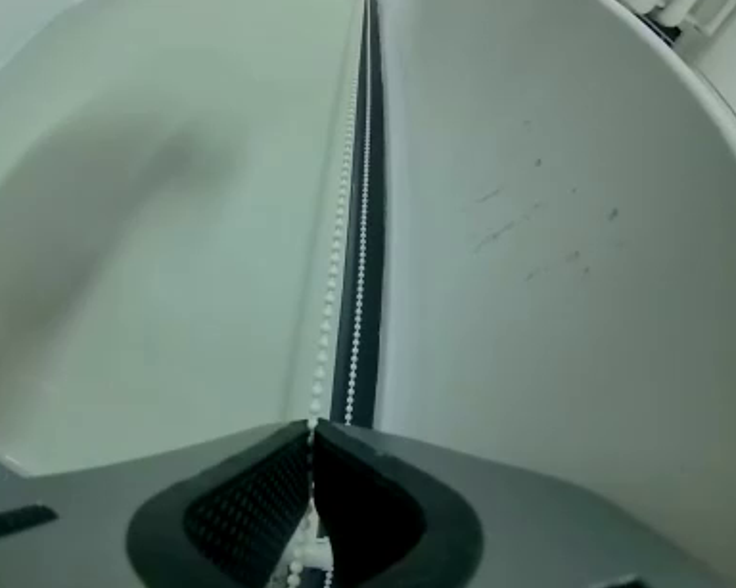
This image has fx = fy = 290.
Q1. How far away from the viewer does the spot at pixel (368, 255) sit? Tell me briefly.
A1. About 9.5 inches.

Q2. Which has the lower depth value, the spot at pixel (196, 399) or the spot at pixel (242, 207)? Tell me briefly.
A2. The closer one is the spot at pixel (196, 399).

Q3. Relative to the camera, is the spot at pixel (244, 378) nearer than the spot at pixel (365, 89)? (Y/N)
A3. Y

